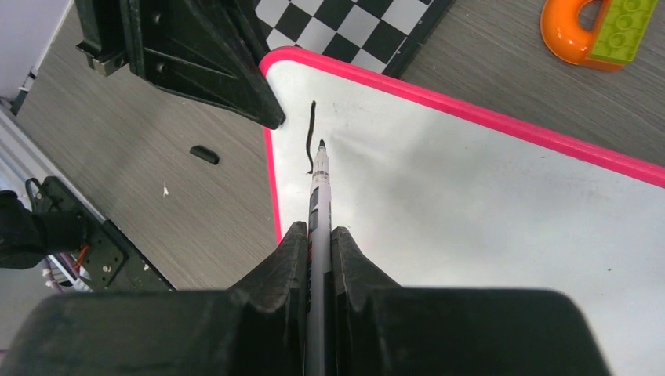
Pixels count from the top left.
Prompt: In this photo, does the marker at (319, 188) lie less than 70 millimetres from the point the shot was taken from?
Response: No.

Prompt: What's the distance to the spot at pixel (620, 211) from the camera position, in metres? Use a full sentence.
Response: In this image, the depth of the spot at pixel (620, 211) is roughly 0.156 metres.

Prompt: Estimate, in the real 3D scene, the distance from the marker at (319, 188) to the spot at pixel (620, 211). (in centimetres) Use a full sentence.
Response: The marker at (319, 188) and the spot at pixel (620, 211) sit about 14.0 centimetres from each other.

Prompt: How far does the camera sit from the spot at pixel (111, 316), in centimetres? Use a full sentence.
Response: The z-distance from the camera to the spot at pixel (111, 316) is 3.3 centimetres.

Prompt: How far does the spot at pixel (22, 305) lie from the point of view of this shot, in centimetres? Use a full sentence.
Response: The spot at pixel (22, 305) appears at a camera distance of 57.5 centimetres.

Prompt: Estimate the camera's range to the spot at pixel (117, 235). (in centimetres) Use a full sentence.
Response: The z-distance from the camera to the spot at pixel (117, 235) is 51.0 centimetres.

